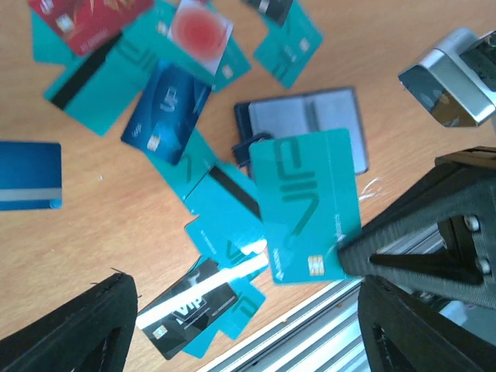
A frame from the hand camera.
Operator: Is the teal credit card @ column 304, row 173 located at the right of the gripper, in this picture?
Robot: yep
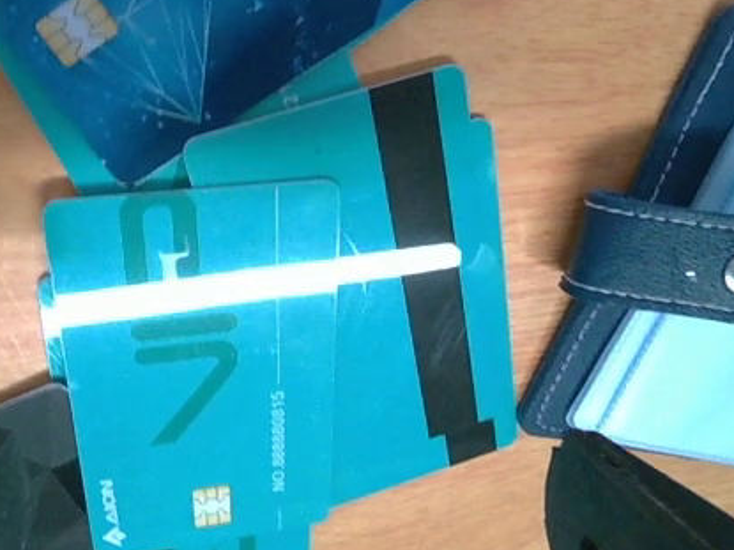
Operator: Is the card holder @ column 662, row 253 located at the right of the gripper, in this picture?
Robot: yep
